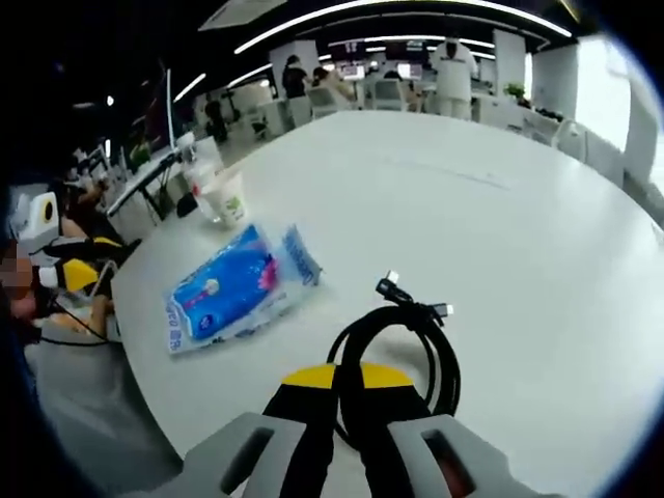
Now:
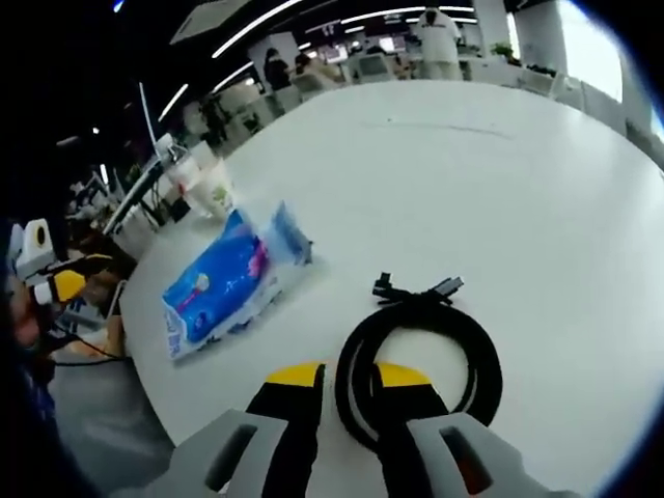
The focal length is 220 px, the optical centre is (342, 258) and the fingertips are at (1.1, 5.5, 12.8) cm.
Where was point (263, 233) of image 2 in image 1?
[275, 251]
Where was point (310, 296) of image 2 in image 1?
[316, 313]
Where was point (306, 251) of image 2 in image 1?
[316, 276]
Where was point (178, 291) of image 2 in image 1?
[188, 291]
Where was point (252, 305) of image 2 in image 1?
[260, 314]
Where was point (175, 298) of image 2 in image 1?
[184, 297]
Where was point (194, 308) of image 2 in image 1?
[201, 309]
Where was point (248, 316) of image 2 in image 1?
[256, 324]
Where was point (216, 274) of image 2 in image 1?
[226, 281]
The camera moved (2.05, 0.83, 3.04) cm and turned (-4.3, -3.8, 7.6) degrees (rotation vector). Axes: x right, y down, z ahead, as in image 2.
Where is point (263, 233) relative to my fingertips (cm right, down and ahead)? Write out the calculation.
Match in image 1: (275, 251)
Lens distortion: small
Without the rotation = (275, 251) rotated by (4.3, 3.8, -7.6) degrees = (289, 243)
Shift in x = 289 - 263 = 26 px
Pixels from centre = 289 - 342 = -53 px
Depth = (focal length * move right - pixels from centre * move ahead) / shift = (220 * 2.05 - (-53) * 3.04) / 26 = (451 - (-161.12)) / 26 = 612.12 / 26 = 23.5 cm
Right of the camera ~ -8.9 cm
Down from the camera ~ -2.9 cm
Offset = (right, down, depth) - fingertips = (-8.9, -2.9, 23.5) - (1.1, 5.5, 12.8) = (-10.0, -8.4, 10.7) cm
Between the fingers? no
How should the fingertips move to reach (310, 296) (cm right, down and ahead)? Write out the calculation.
Match in image 1: (316, 313)
Lens distortion: small
Without the rotation = (316, 313) rotated by (4.3, 3.8, -7.6) degrees = (337, 298)
Shift in x = 337 - 310 = 27 px
Pixels from centre = 337 - 342 = -5 px
Depth = (focal length * move right - pixels from centre * move ahead) / shift = (220 * 2.05 - (-5) * 3.04) / 27 = (451 - (-15.2)) / 27 = 466.2 / 27 = 17.3 cm
Right of the camera = (x - centre x) * depth / focal length = (310 - 342) * 17.3 / 220 = -2.5 cm
Down from the camera = (y - centre y) * depth / focal length = (296 - 258) * 17.3 / 220 = 3.0 cm
Offset = (right, down, depth) - fingertips = (-2.5, 3.0, 17.3) - (1.1, 5.5, 12.8) = (-3.6, -2.5, 4.5) cm
Between the fingers? no
